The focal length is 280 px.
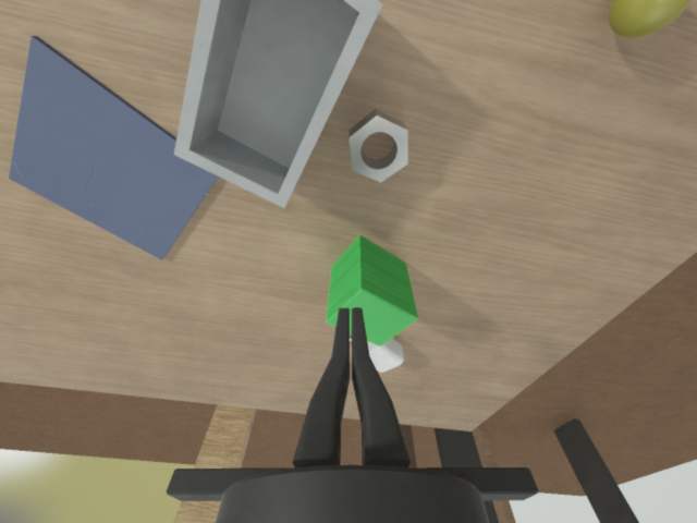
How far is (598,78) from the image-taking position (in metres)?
0.149

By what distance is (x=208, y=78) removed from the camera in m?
0.123

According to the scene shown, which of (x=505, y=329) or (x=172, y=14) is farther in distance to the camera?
(x=505, y=329)

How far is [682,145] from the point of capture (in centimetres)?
16.9

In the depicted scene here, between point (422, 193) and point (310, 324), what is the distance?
0.168 metres

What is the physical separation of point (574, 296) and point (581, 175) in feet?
0.407

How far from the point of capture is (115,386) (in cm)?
37.3

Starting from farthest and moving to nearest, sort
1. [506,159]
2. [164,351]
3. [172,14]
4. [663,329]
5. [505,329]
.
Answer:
[663,329]
[164,351]
[505,329]
[506,159]
[172,14]

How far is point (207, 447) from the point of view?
1224mm

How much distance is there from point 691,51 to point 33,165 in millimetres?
381

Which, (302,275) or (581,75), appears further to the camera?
(302,275)

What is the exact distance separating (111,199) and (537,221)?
30.4 cm

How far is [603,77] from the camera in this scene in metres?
0.148

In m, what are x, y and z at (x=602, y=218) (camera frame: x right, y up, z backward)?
(0.183, 0.031, -0.201)

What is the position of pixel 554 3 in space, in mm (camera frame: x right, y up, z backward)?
(97, 120, -131)

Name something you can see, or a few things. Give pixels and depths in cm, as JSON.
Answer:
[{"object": "nut", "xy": [390, 160], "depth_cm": 16.6}, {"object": "tile", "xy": [101, 156], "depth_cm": 17.6}, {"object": "tray", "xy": [267, 86], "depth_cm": 15.1}, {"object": "block", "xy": [373, 290], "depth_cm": 17.4}, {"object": "plug", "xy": [386, 354], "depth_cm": 27.1}]

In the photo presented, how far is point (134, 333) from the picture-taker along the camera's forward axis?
0.299 meters

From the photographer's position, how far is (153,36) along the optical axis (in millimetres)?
141
